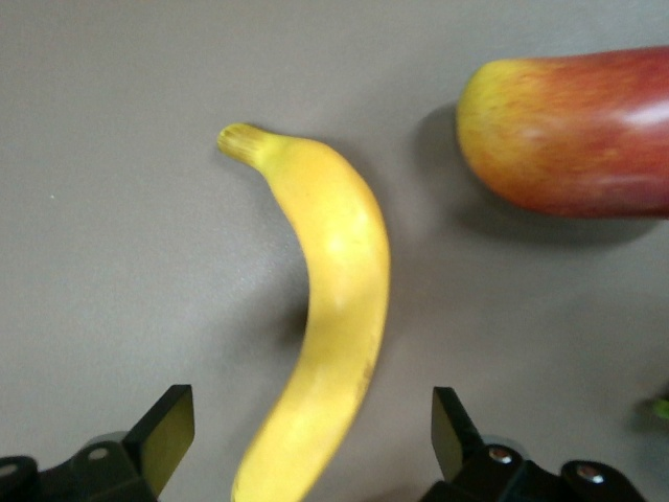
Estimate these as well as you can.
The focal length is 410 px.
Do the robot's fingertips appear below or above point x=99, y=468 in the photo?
The robot's fingertips appear above point x=99, y=468 in the photo.

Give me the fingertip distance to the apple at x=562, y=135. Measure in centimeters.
14.0cm, roughly.

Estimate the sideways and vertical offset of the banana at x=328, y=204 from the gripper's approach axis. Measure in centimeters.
Go 0.7cm to the right and 8.3cm up.

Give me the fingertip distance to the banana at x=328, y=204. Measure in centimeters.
8.4cm, roughly.

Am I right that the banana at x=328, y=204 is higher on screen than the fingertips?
Yes.

